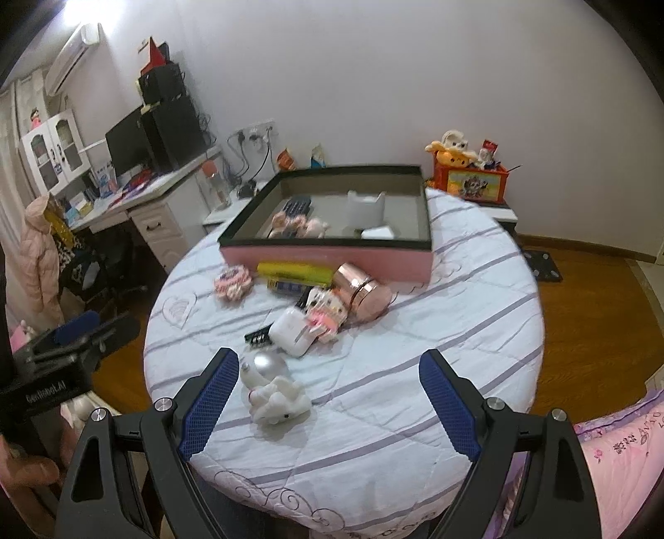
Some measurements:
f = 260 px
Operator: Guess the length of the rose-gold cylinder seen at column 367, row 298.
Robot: About 2.6 inches.
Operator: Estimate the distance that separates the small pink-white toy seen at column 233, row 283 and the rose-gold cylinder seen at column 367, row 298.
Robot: About 6.8 inches.
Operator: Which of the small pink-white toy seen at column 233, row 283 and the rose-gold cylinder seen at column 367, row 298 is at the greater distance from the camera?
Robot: The small pink-white toy.
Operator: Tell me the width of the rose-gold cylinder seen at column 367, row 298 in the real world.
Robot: About 1.5 inches.
